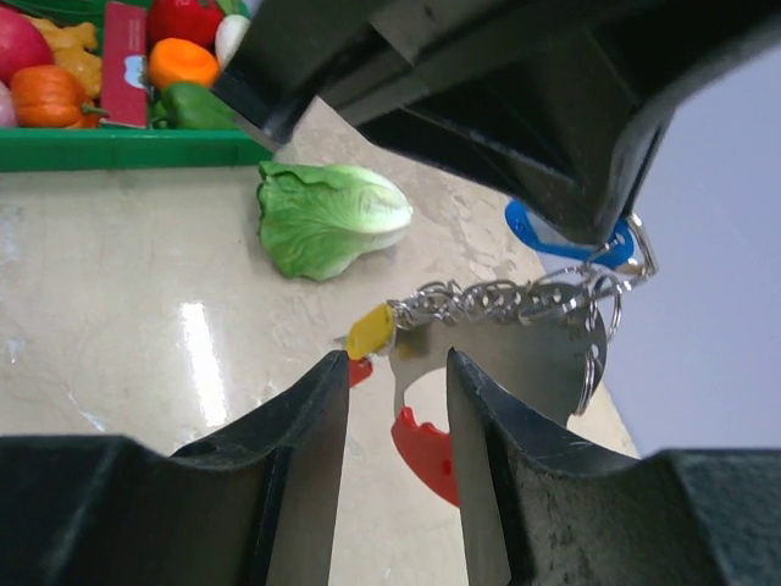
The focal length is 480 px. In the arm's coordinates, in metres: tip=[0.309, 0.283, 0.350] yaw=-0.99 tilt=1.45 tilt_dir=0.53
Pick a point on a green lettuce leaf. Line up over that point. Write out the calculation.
Green lettuce leaf: at (330, 214)
Where the gripper would land: (395, 358)
Gap right in the picture: about 0.027 m, ignoring height (the point only appears left of the landing spot because of the viewpoint)
Gap up in the picture: about 0.279 m
Picture right, in the arm's axes = (cos(yaw), sin(yaw)) = (cos(-0.99), sin(-0.99)) = (0.549, -0.836)
Picture up, in the arm's axes = (-sin(yaw), cos(yaw)) = (0.836, 0.549)
Move = gap right * picture right + gap up * picture up = 0.027 * (0.549, -0.836) + 0.279 * (0.836, 0.549) = (0.248, 0.131) m
Goal = tip + move = (0.309, 0.283) + (0.248, 0.131) = (0.557, 0.414) m
Distance to move = sqrt(0.248^2 + 0.131^2) = 0.280 m
Already lined up (within 0.02 m)? 0.280 >= 0.02, so no
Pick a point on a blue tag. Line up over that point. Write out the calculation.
Blue tag: at (527, 226)
Where the gripper would land: (395, 358)
Gap right in the picture: about 0.036 m
Gap up in the picture: about 0.042 m
Picture right, in the arm's axes = (cos(yaw), sin(yaw)) = (cos(-0.99), sin(-0.99)) = (0.549, -0.836)
Picture up, in the arm's axes = (-sin(yaw), cos(yaw)) = (0.836, 0.549)
Move = gap right * picture right + gap up * picture up = 0.036 * (0.549, -0.836) + 0.042 * (0.836, 0.549) = (0.055, -0.007) m
Goal = tip + move = (0.309, 0.283) + (0.055, -0.007) = (0.364, 0.276) m
Distance to move = sqrt(0.055^2 + (-0.007)^2) = 0.055 m
Already lined up (within 0.02 m)? 0.055 >= 0.02, so no
